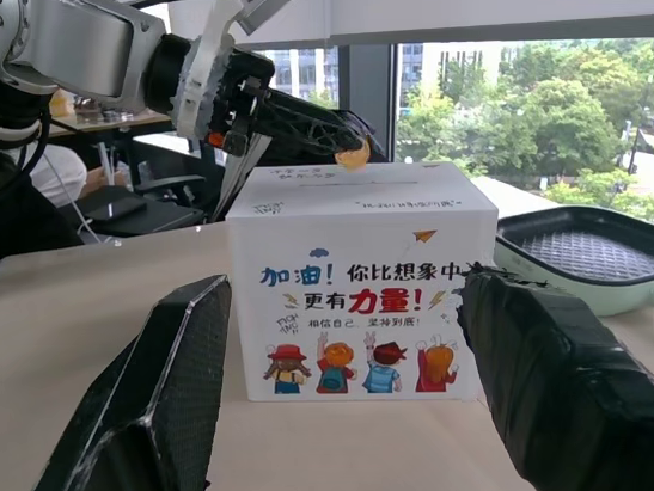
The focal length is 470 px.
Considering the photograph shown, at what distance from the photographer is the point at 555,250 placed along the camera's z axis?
19.15 inches

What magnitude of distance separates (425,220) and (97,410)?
9.48 inches

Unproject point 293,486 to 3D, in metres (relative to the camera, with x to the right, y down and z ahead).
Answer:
(-0.020, 0.146, 0.280)

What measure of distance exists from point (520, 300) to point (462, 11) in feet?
2.56

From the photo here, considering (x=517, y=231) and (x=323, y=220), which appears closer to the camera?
(x=323, y=220)

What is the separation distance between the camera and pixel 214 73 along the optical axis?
0.27 metres

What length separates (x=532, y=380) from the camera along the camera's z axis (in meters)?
0.07

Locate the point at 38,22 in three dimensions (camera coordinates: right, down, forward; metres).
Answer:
(-0.163, -0.127, 0.257)

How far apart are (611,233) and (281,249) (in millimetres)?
394

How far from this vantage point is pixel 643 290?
39.2 cm

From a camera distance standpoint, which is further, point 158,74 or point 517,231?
point 517,231

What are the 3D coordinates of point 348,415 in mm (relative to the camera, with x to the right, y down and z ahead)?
(14, 116, 322)

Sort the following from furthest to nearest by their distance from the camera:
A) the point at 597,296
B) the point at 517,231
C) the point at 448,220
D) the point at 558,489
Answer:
the point at 517,231
the point at 597,296
the point at 448,220
the point at 558,489

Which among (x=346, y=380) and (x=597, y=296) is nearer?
(x=346, y=380)

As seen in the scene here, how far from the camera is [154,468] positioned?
0.06 metres

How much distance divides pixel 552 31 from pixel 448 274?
51.1cm

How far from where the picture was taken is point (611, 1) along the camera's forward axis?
1.875 ft

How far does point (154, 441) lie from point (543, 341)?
0.188 ft

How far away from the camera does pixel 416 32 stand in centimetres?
82.3

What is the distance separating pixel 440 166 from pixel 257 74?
0.16 m

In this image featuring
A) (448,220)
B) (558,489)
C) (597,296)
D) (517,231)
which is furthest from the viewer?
(517,231)

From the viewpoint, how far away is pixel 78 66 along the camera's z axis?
0.27 metres

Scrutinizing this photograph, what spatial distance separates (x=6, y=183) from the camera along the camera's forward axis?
0.36 metres
